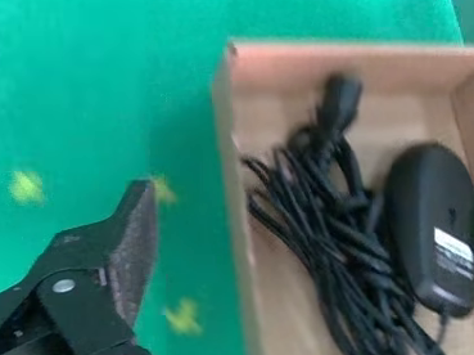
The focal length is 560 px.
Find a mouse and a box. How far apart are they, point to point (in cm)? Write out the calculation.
Mouse: at (434, 227), depth ≈ 32.9 cm
Box: at (231, 144), depth ≈ 30.5 cm
Gap in the image plane ≈ 12.6 cm
Depth gap = 32.9 - 30.5 = 2.4 cm
Distance = √(gap in the image plane² + depth gap²) = √(12.6² + 2.4²) = 12.8 cm
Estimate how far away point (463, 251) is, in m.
0.34
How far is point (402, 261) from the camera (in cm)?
32.2
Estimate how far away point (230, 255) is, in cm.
32.1
